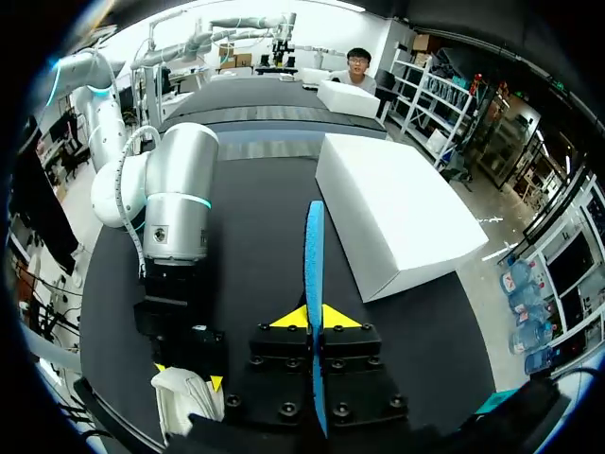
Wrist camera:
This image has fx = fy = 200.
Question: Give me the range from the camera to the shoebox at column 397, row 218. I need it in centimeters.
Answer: 30.4 centimeters.

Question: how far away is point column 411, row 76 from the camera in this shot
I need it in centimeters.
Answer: 292.1 centimeters.

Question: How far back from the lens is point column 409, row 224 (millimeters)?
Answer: 299 millimeters.

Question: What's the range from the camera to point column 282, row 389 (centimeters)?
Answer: 5.5 centimeters.

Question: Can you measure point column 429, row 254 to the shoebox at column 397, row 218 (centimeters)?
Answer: 8.0 centimeters.

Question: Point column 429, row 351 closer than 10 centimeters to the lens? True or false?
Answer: False.

